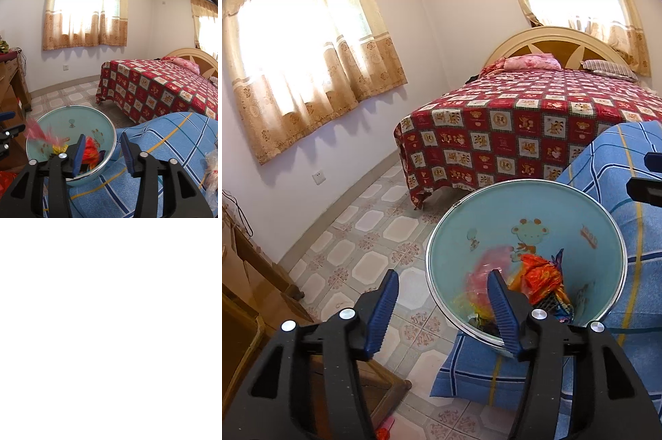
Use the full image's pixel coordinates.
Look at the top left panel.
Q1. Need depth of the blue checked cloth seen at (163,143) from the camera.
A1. It's about 19.6 centimetres away.

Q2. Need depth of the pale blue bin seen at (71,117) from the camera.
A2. It's about 31.5 centimetres away.

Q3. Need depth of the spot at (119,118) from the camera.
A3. It's about 114.1 centimetres away.

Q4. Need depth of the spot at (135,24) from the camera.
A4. It's about 166.8 centimetres away.

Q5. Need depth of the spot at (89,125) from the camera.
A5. It's about 33.0 centimetres away.

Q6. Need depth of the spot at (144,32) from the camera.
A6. It's about 192.6 centimetres away.

